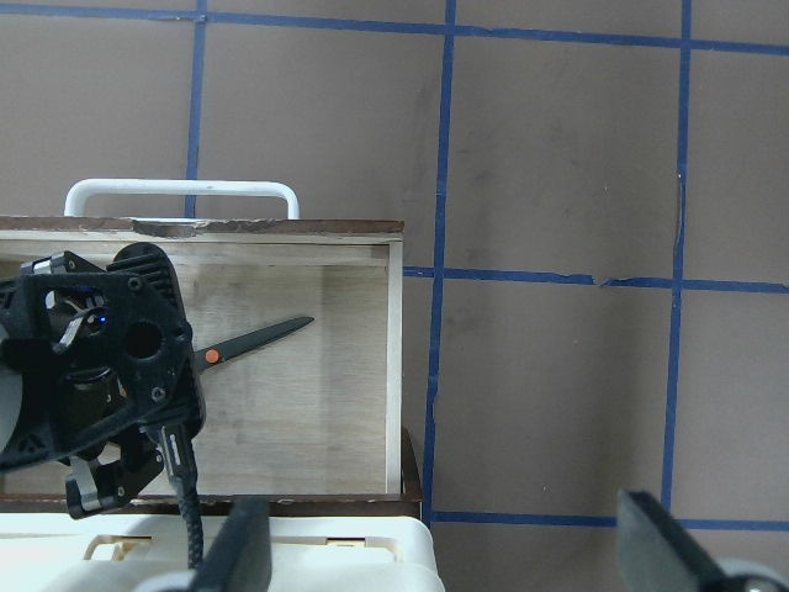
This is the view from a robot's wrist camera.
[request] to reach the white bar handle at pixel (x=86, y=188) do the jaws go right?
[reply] no
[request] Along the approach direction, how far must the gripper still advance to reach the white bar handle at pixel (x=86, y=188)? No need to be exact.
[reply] 27 cm
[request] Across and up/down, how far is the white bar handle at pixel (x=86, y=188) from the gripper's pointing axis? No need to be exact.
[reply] left by 24 cm; up by 11 cm
